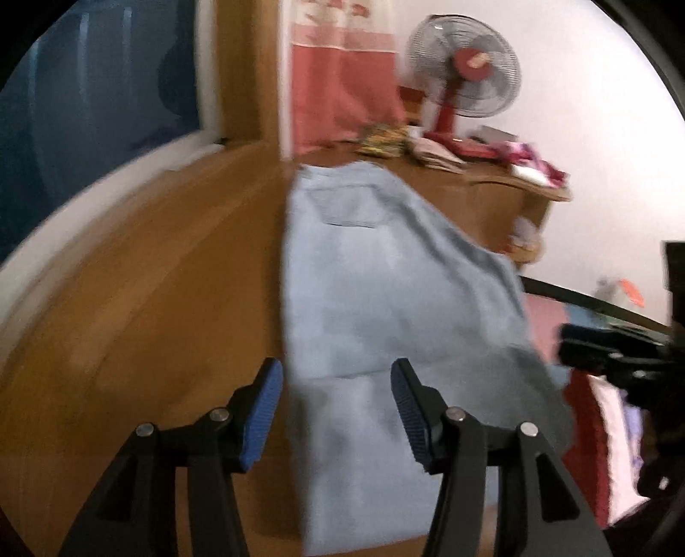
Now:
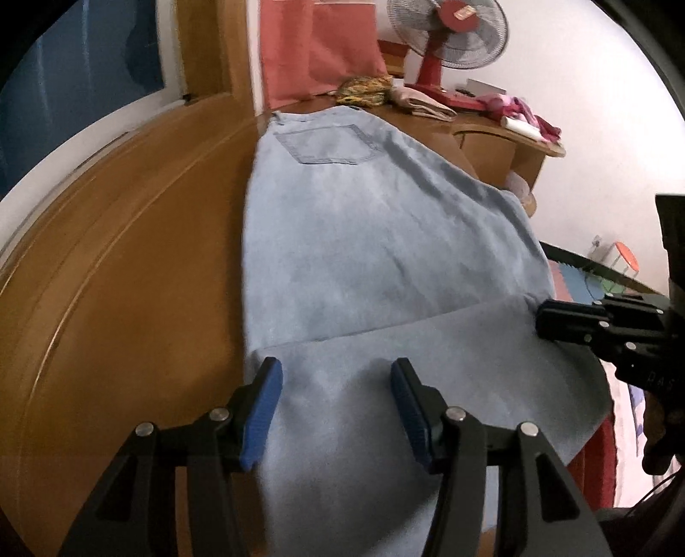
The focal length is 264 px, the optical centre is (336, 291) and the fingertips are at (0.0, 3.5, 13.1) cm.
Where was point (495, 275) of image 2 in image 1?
[483, 332]
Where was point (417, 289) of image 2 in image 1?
[420, 342]
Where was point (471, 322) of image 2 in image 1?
[463, 368]
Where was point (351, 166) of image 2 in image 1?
[369, 229]
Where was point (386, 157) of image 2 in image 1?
[400, 219]
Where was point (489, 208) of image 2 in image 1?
[483, 272]
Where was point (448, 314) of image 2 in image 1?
[444, 362]
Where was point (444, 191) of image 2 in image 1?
[447, 256]
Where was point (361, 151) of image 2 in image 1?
[379, 214]
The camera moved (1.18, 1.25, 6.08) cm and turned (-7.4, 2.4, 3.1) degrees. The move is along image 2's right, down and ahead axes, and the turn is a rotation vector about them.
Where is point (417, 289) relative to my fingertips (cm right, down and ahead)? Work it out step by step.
Match in image 1: (420, 342)
Lens distortion: too large to triangulate
Estimated depth ≈ 16.0 cm
Right of the camera ≈ 5.1 cm
Down from the camera ≈ -0.1 cm
Offset = (right, down, depth) - fingertips = (5.1, -0.1, 16.0) - (0.0, 3.5, 13.1) = (5.1, -3.6, 2.9) cm
Is that point where the fingertips would close? no
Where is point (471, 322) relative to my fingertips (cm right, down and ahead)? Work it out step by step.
Match in image 1: (463, 368)
Lens distortion: too large to triangulate
Estimated depth ≈ 13.8 cm
Right of the camera ≈ 7.9 cm
Down from the camera ≈ 1.8 cm
Offset = (right, down, depth) - fingertips = (7.9, 1.8, 13.8) - (0.0, 3.5, 13.1) = (7.9, -1.7, 0.7) cm
Is that point where the fingertips would close? no
